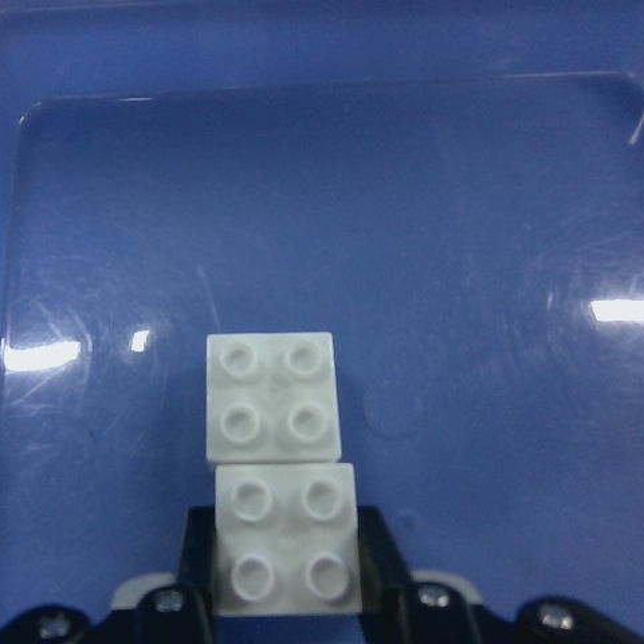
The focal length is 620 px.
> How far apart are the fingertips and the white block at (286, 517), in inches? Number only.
1.1
